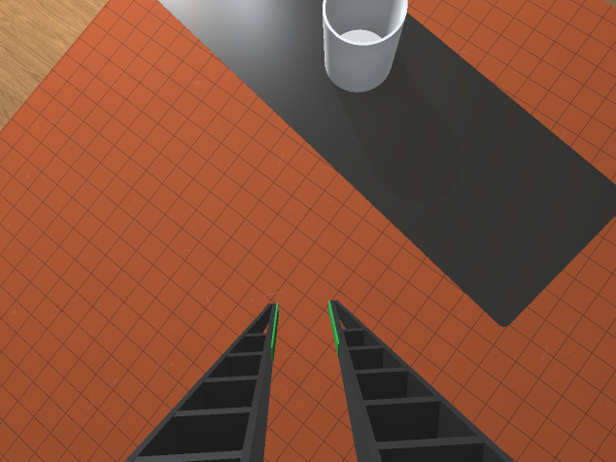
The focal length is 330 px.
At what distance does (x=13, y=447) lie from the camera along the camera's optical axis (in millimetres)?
418

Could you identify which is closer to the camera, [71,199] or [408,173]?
[408,173]

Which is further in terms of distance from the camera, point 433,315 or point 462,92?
point 462,92

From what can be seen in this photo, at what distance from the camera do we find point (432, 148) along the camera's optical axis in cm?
42.0

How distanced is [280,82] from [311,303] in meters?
0.30

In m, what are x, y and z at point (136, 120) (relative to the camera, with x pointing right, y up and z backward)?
(-0.240, 0.155, -0.457)

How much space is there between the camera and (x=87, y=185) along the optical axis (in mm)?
451

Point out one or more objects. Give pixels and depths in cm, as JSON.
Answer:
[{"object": "mug", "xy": [361, 26], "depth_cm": 43.6}]

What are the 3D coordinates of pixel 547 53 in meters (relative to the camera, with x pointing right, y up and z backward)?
(0.311, 0.229, -0.423)

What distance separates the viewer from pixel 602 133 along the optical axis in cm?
40.6

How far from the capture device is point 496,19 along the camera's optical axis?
17.06 inches

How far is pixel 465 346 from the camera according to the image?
1.280 ft

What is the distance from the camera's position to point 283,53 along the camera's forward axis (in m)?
0.45

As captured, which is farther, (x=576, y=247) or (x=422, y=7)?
(x=422, y=7)

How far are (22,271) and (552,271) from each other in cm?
68.3

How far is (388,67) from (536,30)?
8.21 inches

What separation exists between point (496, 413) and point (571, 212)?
10.13 inches

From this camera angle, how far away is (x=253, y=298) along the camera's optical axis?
0.42 metres
